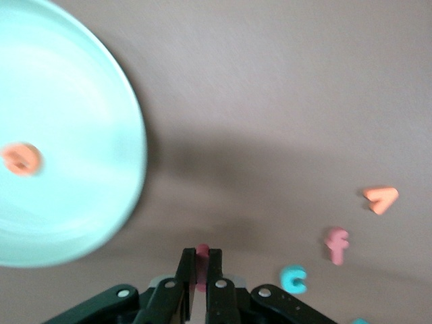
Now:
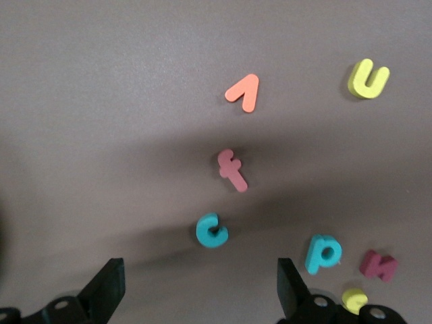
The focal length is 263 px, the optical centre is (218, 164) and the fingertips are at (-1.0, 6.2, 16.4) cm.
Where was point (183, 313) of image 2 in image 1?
out of view
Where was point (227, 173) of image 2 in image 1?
[333, 246]
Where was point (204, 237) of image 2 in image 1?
[286, 281]
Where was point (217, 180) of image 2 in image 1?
[321, 245]
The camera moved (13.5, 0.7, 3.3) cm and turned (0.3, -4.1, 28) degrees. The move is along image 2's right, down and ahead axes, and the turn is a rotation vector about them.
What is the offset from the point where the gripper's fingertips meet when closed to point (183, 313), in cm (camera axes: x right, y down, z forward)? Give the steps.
Match in image 1: out of view, so can't triangulate
Depth ~ 21.7 cm
Right of the camera = (x - centre x) * depth / focal length = (183 - 218) * 21.7 / 263 = -2.9 cm
Down from the camera = (y - centre y) * depth / focal length = (313 - 164) * 21.7 / 263 = 12.3 cm
From the fingertips = (right, down, depth) - fingertips = (-2.9, 12.3, 21.7) - (-1.0, 6.2, 16.4) = (-1.9, 6.1, 5.3) cm
Is that point where the fingertips would close? no
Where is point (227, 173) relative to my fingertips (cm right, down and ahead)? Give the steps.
Match in image 1: (333, 246)
Lens distortion: small
Without the rotation = (333, 246) rotated by (-0.3, 4.1, -28) degrees = (382, 180)
Shift in x = 382 - 227 = 155 px
Pixels from centre = 382 - 218 = 164 px
Depth = (focal length * move right - pixels from centre * move ahead) / shift = (263 * 13.5 - 164 * 3.3) / 155 = (3550.5 - 541.2) / 155 = 3009.3 / 155 = 19.4 cm
Right of the camera = (x - centre x) * depth / focal length = (227 - 218) * 19.4 / 263 = 0.7 cm
Down from the camera = (y - centre y) * depth / focal length = (173 - 164) * 19.4 / 263 = 0.7 cm
From the fingertips = (right, down, depth) - fingertips = (0.7, 0.7, 19.4) - (-1.0, 6.2, 16.4) = (1.7, -5.5, 3.0) cm
Is that point where the fingertips would close? no
